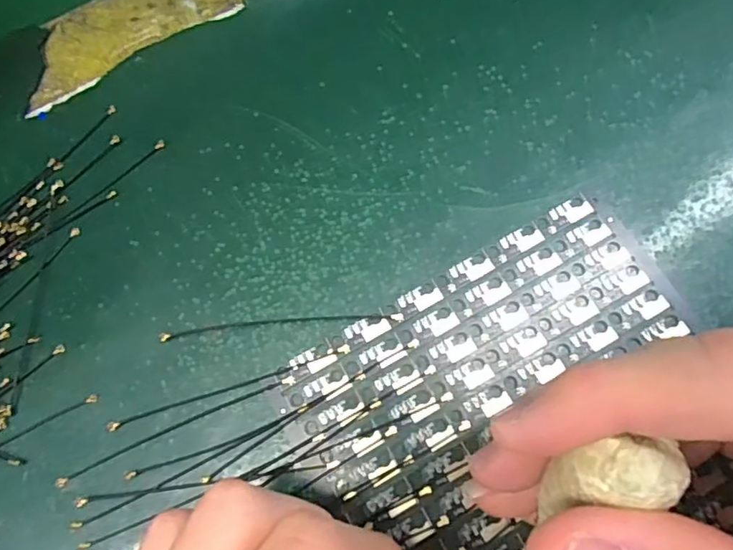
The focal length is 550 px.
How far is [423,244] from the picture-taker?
7.35 inches

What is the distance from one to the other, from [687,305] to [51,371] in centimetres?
20.6

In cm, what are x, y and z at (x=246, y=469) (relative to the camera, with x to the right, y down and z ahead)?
(-3.6, 5.9, 16.5)

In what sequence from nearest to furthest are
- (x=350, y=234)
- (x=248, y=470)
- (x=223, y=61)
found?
1. (x=248, y=470)
2. (x=350, y=234)
3. (x=223, y=61)

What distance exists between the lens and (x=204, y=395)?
173 mm

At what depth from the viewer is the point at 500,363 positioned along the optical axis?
173 millimetres

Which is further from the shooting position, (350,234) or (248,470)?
(350,234)

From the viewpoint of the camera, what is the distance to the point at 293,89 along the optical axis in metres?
0.205

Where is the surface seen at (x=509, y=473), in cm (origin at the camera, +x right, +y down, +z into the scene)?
(3.5, 4.9, 13.5)

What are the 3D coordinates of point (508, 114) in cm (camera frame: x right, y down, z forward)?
(5.1, -5.8, 20.1)

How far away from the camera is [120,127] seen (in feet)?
0.653

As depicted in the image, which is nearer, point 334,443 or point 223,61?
point 334,443

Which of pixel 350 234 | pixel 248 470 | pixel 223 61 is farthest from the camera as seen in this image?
pixel 223 61

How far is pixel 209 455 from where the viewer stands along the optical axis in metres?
0.167

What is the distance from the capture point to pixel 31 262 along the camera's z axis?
18.5cm

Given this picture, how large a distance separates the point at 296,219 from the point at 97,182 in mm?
74

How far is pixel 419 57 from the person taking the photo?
0.208 metres

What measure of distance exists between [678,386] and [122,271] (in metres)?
0.165

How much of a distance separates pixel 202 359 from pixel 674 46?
8.08 inches

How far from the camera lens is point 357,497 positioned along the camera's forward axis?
0.529 ft

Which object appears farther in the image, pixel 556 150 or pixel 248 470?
pixel 556 150

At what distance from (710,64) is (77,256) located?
0.238 metres

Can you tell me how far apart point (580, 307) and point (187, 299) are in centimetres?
12.9
